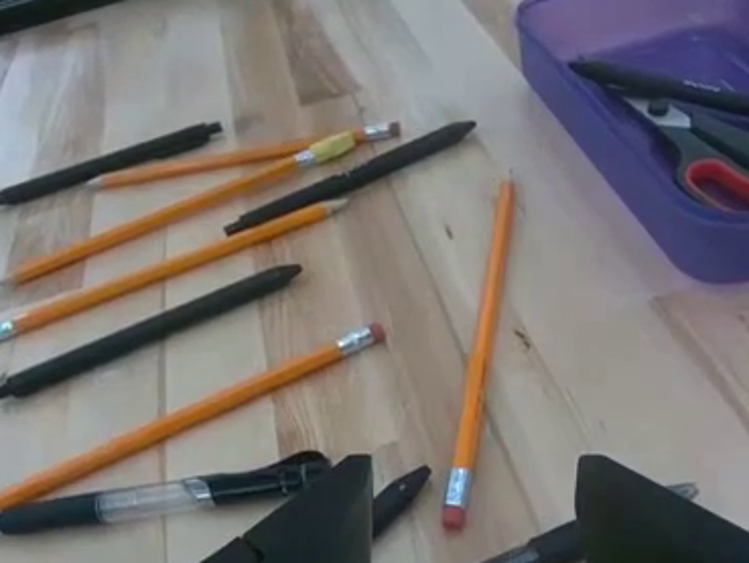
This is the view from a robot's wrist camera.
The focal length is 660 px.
Q: Suppose the frame were flipped horizontally; would the orange pencil at (270, 381) then be leftward of the black grip at (61, 513)?
A: yes
Q: A lid slides in horizontally and hides the black grip at (61, 513) only after hiding the orange pencil at (270, 381). From which side of the image does it enter: right or left?
A: right
Q: Calling sorted(objects, key=lambda o: o.y) on pixel coordinates with y pointing down, which is first, the black pen at (238, 293) or the black grip at (61, 513)?
A: the black pen
Q: If we cropped this photo down to only its right half, would the black pen at (238, 293) still be in it?
A: no
